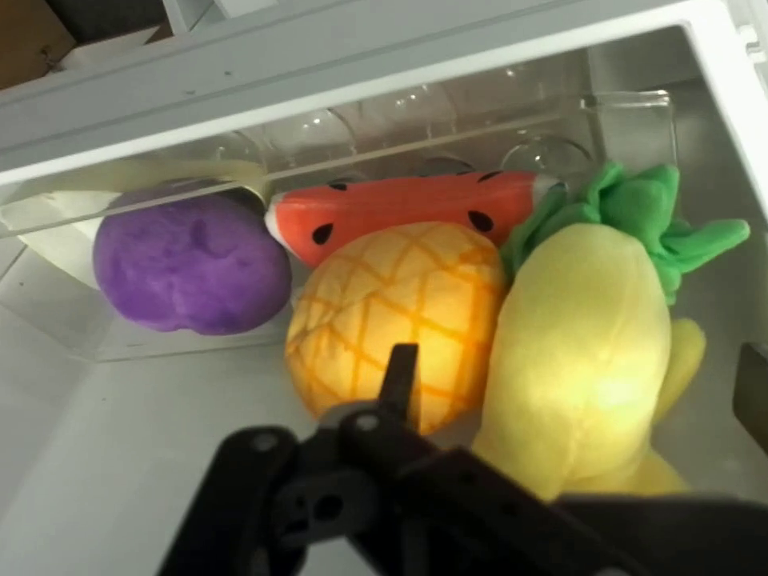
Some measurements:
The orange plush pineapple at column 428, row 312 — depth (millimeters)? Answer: 192 millimeters
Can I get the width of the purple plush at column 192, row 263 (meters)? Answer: 0.081 meters
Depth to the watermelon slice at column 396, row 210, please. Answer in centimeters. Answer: 25.4 centimeters
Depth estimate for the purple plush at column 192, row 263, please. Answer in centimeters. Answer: 25.4 centimeters
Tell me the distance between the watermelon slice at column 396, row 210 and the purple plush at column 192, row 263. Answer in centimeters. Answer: 9.1 centimeters
